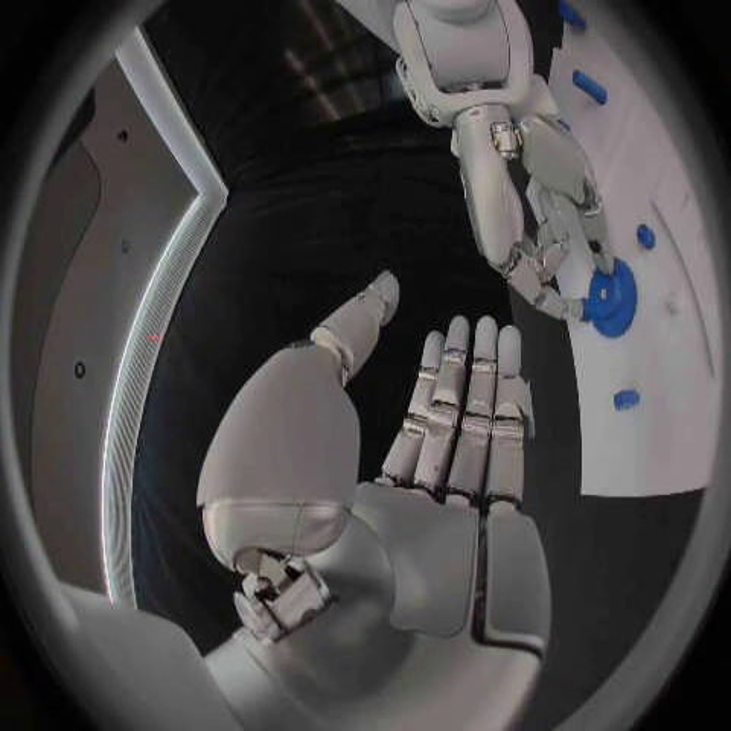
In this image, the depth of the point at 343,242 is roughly 805mm.
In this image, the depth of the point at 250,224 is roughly 1000mm.
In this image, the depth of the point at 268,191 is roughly 1089mm.
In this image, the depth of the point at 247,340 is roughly 742mm.
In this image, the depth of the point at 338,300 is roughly 716mm.
